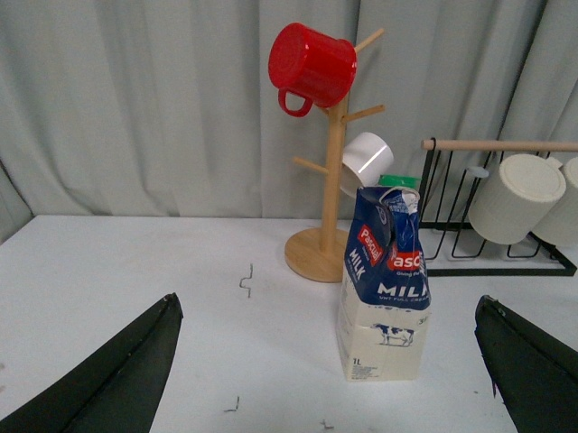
depth of pixel x=524, y=48
In millimeters, please. No need to be exact.
478 mm.

How far would I have to move to get from pixel x=324, y=200 to the milk seen at x=385, y=298 in a straight line? In millimeters, please. No need to be exact.
210 mm.

Pixel x=49, y=81 or the milk seen at x=385, y=298: which one is nearer the camera?
The milk seen at x=385, y=298.

Seen from the camera, which is farther off, pixel x=22, y=386 or pixel x=324, y=200?
Pixel x=324, y=200.

Say the depth of pixel x=536, y=129. In millimeters, please. No need to be exact.
526 mm.

